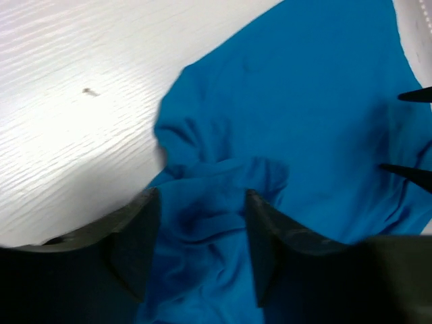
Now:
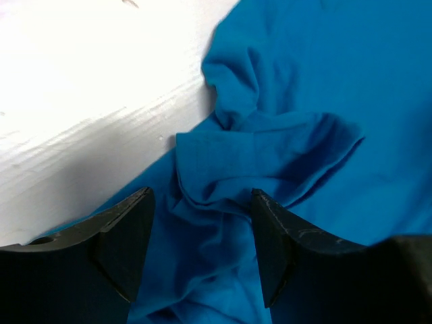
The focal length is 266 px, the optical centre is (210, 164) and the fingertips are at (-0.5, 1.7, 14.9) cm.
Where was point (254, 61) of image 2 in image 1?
[191, 125]
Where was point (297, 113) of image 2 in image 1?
[232, 159]
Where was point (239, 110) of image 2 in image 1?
[186, 163]
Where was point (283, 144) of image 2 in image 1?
[224, 185]
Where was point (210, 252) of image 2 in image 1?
[174, 280]
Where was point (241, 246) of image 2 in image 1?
[201, 271]
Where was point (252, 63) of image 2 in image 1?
[190, 126]
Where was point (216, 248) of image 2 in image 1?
[179, 275]
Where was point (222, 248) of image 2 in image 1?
[184, 274]
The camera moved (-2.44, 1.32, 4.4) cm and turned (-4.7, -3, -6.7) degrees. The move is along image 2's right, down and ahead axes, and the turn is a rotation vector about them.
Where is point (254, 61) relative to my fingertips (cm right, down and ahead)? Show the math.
Same point in image 1: (191, 125)
Lens distortion: small
Corrected for the turn = (191, 125) rotated by (4.7, 3, 6.7) degrees = (211, 101)
Disparity in x = 211 − 254 = -43 px
Pixels from centre = 211 − 210 = 1 px
Depth = (focal length × move right − pixels from centre × move ahead) / disparity = (266 × (-2.44) − 1 × 4.4) / (-43) = (-649.04 − 4.4) / (-43) = -653.44 / (-43) = 15.2 cm
Right of the camera = (x − centre x) × depth / focal length = (254 − 210) × 15.2 / 266 = 2.5 cm
Down from the camera = (y − centre y) × depth / focal length = (61 − 164) × 15.2 / 266 = -5.9 cm
Offset = (right, down, depth) − fingertips = (2.5, -5.9, 15.2) − (-0.5, 1.7, 14.9) = (3.0, -7.6, 0.3) cm
Between the fingers? no
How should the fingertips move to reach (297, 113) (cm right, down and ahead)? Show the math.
Same point in image 1: (232, 159)
Lens distortion: small
Corrected for the turn = (232, 159) rotated by (4.7, 3, 6.7) degrees = (248, 140)
Disparity in x = 248 − 297 = -49 px
Pixels from centre = 248 − 210 = 38 px
Depth = (focal length × move right − pixels from centre × move ahead) / disparity = (266 × (-2.44) − 38 × 4.4) / (-49) = (-649.04 − 167.2) / (-49) = -816.24 / (-49) = 16.7 cm
Right of the camera = (x − centre x) × depth / focal length = (297 − 210) × 16.7 / 266 = 5.5 cm
Down from the camera = (y − centre y) × depth / focal length = (113 − 164) × 16.7 / 266 = -3.2 cm
Offset = (right, down, depth) − fingertips = (5.5, -3.2, 16.7) − (-0.5, 1.7, 14.9) = (6.0, -4.9, 1.8) cm
Between the fingers? no
